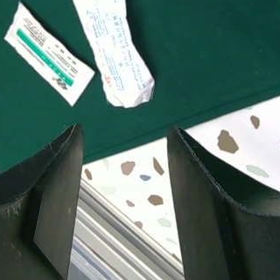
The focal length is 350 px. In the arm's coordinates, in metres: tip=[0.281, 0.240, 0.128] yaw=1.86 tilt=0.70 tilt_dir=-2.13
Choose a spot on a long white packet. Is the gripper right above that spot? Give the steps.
Long white packet: at (109, 34)
Spot straight below the gripper: (205, 65)
Error right in the image ≈ -0.071 m
Error up in the image ≈ 0.017 m
Image right, in the arm's axes = (cos(yaw), sin(yaw)) = (cos(1.86), sin(1.86)) = (-0.285, 0.958)
Image up, in the arm's axes = (-sin(yaw), cos(yaw)) = (-0.958, -0.285)
Move = error right · image right + error up · image up = -0.071 · (-0.285, 0.958) + 0.017 · (-0.958, -0.285) = (0.004, -0.073) m
New position = tip + move = (0.281, 0.240) + (0.004, -0.073) = (0.285, 0.167) m
Length of the move = √(0.004² + (-0.073)²) = 0.073 m
Lined up (within 0.02 m)? 0.073 ≥ 0.02, so no
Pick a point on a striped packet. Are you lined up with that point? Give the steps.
Striped packet: at (49, 53)
Spot straight below the gripper: (205, 65)
Error right in the image ≈ -0.141 m
Error up in the image ≈ -0.008 m (measured in the arm's xy plane; from this camera angle, the point appears above the landing spot)
Image right, in the arm's axes = (cos(yaw), sin(yaw)) = (cos(1.86), sin(1.86)) = (-0.285, 0.958)
Image up, in the arm's axes = (-sin(yaw), cos(yaw)) = (-0.958, -0.285)
Move = error right · image right + error up · image up = -0.141 · (-0.285, 0.958) + (-0.008) · (-0.958, -0.285) = (0.048, -0.133) m
New position = tip + move = (0.281, 0.240) + (0.048, -0.133) = (0.329, 0.107) m
Length of the move = √(0.048² + (-0.133)²) = 0.141 m
Lined up (within 0.02 m)? 0.141 ≥ 0.02, so no
